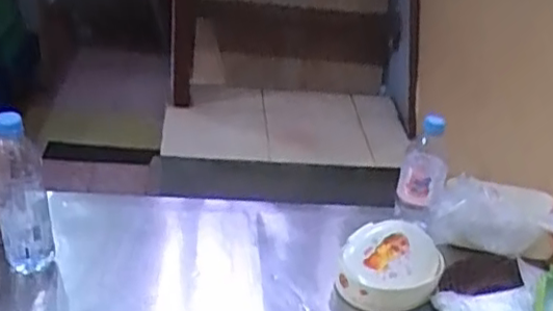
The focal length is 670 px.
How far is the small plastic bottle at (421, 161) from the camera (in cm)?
105.5
